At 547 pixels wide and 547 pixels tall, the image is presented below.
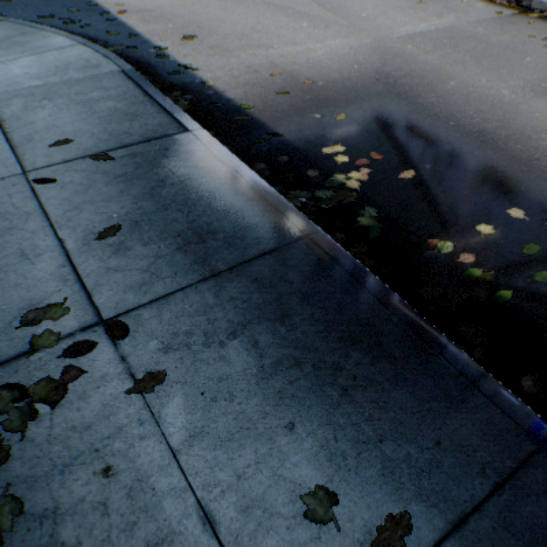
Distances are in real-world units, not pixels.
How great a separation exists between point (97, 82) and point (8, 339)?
356cm

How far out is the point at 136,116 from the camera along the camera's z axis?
14.6ft

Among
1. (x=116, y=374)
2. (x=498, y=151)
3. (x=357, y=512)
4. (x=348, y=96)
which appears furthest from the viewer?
(x=348, y=96)

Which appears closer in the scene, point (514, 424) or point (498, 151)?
point (514, 424)

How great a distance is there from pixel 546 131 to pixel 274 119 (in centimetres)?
293

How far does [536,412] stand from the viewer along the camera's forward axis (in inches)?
81.9

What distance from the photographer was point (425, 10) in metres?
8.19

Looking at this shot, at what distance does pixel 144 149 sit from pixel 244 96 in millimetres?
1828

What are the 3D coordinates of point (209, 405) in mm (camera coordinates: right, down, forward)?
(-284, 627, 2072)

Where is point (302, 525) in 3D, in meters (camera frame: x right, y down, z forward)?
(0.12, 0.99, 1.63)

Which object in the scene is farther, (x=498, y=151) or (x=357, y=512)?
(x=498, y=151)

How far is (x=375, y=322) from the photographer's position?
93.8 inches

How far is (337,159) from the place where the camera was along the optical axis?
4.15 metres

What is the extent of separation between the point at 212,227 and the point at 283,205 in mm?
546

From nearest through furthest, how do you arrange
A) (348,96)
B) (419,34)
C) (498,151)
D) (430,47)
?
(498,151)
(348,96)
(430,47)
(419,34)

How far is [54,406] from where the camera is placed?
6.97 ft

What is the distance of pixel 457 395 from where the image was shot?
78.5 inches

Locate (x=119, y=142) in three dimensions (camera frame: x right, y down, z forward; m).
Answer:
(-1.27, -1.09, 4.08)

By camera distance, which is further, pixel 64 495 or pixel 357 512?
pixel 64 495

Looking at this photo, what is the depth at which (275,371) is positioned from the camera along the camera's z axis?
2.19 m

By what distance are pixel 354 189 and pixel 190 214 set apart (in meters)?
1.42

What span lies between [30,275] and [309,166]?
2.39m

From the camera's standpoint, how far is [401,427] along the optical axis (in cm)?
190
